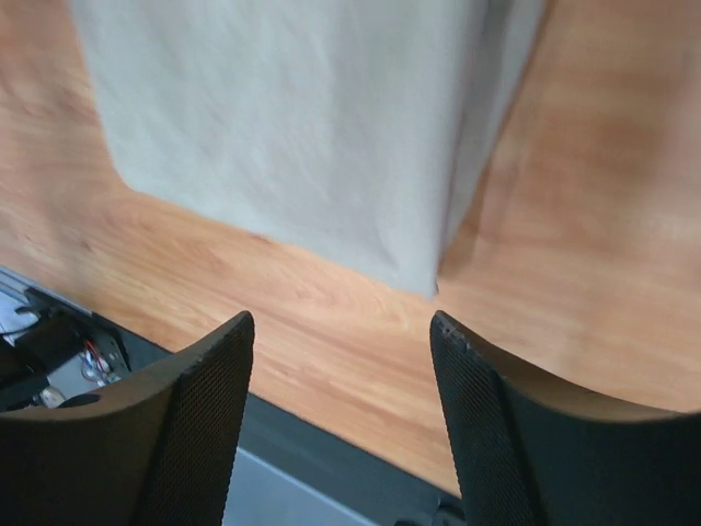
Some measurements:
Tell me the distance from the viewpoint to point 68,149.
Answer: About 14.7 inches
what depth is point 250,467 at
Answer: About 20.9 inches
Guess how far point 117,37 is from the lens.
Answer: About 9.0 inches
Depth estimate for point 495,412, please.
Answer: About 3.4 inches
